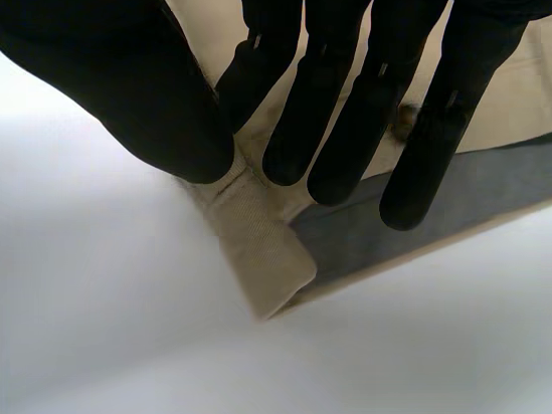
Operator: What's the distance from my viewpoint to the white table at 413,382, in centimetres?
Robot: around 20.1 centimetres
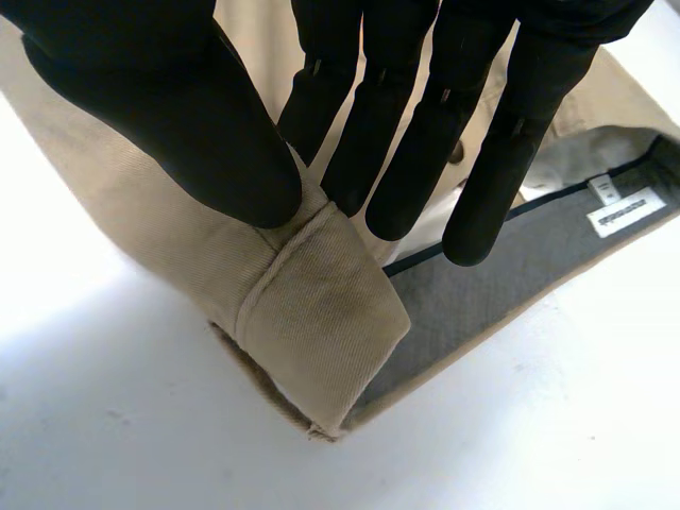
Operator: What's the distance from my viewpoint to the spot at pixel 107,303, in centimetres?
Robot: around 14.2 centimetres
